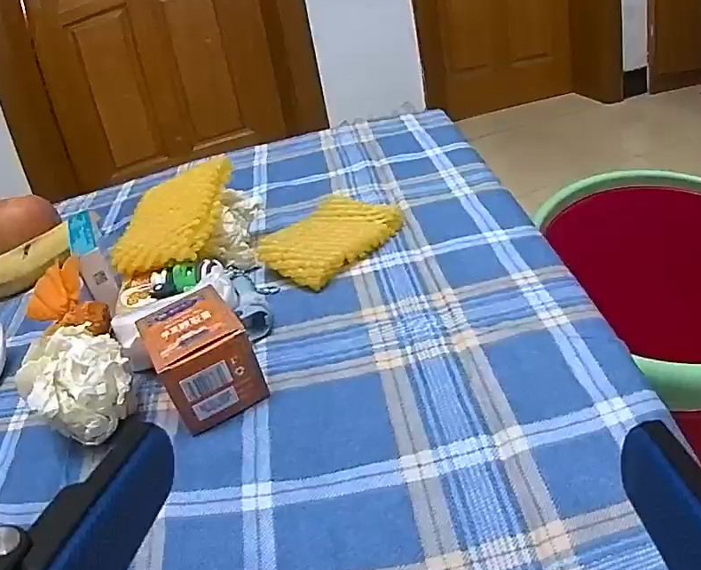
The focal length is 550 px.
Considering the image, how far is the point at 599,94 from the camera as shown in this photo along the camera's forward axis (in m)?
2.136

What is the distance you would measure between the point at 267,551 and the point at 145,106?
1836 mm

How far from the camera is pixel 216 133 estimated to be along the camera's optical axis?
1.859 meters

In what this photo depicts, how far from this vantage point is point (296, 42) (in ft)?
5.160

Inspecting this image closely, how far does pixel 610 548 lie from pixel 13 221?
1.580ft

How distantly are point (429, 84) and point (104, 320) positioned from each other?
1.722 meters

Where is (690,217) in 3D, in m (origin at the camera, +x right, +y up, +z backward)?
(0.292, 0.058, -0.401)

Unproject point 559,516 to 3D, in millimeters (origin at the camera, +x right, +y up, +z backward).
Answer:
(75, -86, -177)

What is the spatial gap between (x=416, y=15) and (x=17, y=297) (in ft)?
5.339

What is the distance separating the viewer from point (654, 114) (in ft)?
6.365

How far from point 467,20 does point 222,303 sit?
2.050 meters

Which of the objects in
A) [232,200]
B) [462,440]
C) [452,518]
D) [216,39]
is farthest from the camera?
[216,39]

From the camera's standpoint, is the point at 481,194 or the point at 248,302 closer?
the point at 248,302

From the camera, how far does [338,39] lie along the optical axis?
1.615 m

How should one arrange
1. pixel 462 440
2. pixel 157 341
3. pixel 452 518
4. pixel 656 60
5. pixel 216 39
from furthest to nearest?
pixel 656 60, pixel 216 39, pixel 157 341, pixel 462 440, pixel 452 518

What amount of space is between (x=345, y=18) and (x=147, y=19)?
669 millimetres

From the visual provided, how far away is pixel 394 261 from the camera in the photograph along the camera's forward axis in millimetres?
335

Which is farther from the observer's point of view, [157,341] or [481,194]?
[481,194]

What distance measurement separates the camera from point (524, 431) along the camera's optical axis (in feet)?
0.694

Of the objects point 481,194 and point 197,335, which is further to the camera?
point 481,194

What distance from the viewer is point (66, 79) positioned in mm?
1588

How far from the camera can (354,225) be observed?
0.352 m

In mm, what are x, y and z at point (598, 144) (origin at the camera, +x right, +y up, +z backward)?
(887, 507, -1771)
